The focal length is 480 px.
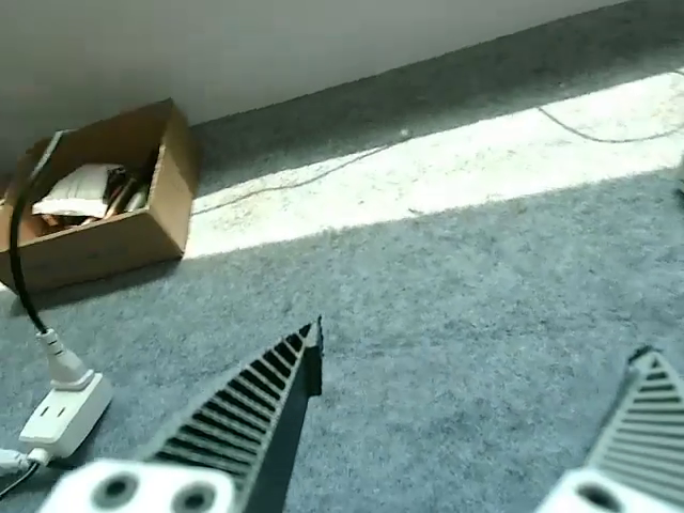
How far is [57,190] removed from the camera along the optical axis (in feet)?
1.31

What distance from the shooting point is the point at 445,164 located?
33.2cm

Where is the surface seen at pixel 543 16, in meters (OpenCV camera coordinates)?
(0.170, -0.202, 0.409)

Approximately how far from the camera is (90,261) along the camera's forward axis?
13.92 inches

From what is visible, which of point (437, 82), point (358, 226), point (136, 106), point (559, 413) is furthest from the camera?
point (136, 106)

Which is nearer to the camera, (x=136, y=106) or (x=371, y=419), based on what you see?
(x=371, y=419)

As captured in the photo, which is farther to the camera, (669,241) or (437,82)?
(437,82)

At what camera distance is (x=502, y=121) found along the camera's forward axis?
0.34 metres

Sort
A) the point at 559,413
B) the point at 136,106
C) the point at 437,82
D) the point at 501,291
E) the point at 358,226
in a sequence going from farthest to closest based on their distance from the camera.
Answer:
the point at 136,106 > the point at 437,82 > the point at 358,226 > the point at 501,291 > the point at 559,413

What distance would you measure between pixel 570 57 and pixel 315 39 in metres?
0.21

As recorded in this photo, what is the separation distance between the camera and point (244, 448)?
85 mm

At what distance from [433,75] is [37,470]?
1.271 ft

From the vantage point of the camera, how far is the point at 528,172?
306 millimetres

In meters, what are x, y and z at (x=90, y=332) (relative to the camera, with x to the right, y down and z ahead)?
(-0.171, 0.052, 0.329)

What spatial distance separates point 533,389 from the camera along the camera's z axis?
0.23 metres

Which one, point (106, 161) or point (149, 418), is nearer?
point (149, 418)

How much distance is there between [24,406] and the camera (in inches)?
12.08

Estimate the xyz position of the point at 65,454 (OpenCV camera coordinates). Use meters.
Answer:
(-0.153, 0.110, 0.268)

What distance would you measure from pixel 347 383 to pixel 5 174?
456mm

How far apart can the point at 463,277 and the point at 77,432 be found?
0.768 ft

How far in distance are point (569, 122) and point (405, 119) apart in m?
0.12

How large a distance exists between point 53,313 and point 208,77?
9.72 inches

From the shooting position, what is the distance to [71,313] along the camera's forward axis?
346 mm
